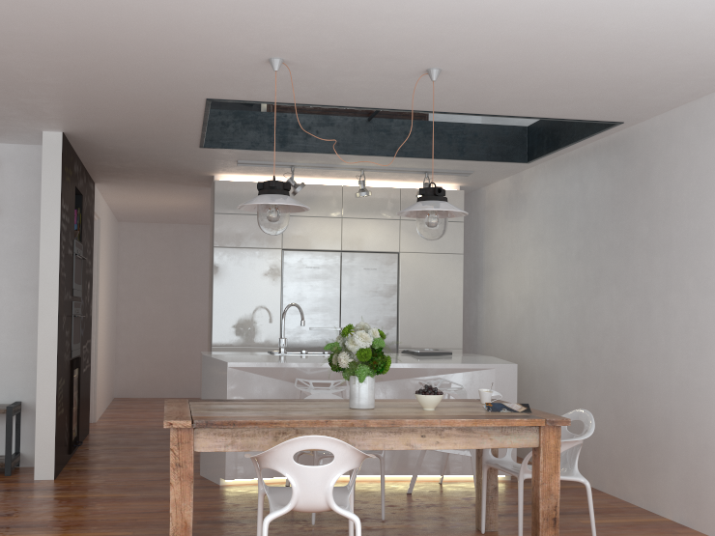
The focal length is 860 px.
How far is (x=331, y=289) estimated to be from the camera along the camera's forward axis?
26.4ft

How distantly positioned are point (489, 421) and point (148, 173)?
4.95 m

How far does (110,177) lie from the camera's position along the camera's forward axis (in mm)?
8157

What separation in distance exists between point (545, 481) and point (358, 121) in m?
3.69

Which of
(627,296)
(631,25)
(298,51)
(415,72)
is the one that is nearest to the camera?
(631,25)

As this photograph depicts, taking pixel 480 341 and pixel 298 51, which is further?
pixel 480 341

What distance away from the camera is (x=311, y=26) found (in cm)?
389

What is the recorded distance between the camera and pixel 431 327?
27.0 feet

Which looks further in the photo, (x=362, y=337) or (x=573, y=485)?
(x=573, y=485)

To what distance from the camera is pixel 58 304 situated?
608cm

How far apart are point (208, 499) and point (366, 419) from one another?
6.74ft

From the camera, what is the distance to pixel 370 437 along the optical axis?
3935 millimetres

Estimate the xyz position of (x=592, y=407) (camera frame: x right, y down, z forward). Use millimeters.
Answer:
(1697, 1007, 6243)

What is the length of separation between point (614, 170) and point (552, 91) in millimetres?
1321

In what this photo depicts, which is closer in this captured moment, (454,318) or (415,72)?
(415,72)

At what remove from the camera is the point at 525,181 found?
7.58 m

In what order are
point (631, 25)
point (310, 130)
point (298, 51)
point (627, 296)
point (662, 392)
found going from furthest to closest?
point (310, 130), point (627, 296), point (662, 392), point (298, 51), point (631, 25)

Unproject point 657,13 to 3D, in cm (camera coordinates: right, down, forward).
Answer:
(127, -108, 372)

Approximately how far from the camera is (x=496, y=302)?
816cm

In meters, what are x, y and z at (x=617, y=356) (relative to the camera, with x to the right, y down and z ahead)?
(1.78, 0.61, 5.92)

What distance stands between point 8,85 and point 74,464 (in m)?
3.15

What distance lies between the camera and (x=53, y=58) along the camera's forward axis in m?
4.38

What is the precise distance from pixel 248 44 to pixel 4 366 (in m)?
3.70
